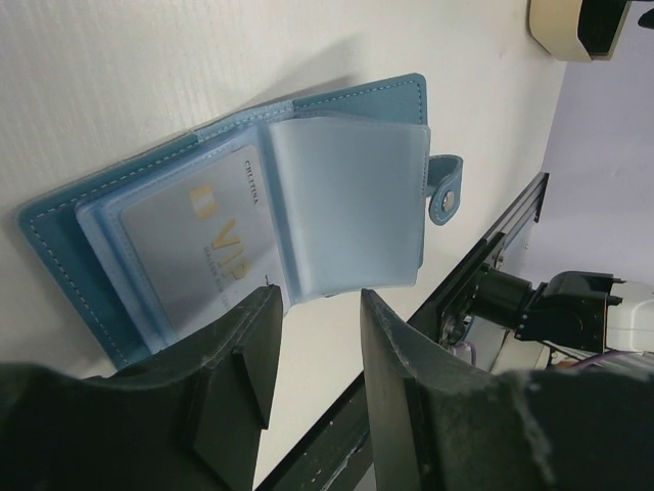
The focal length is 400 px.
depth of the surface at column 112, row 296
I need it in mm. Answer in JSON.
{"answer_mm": 129}
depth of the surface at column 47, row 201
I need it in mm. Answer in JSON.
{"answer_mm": 108}
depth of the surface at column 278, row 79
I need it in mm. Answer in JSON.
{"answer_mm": 160}
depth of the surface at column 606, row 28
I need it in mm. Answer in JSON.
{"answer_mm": 422}
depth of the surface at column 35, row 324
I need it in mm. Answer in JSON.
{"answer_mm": 117}
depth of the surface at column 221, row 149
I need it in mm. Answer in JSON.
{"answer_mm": 138}
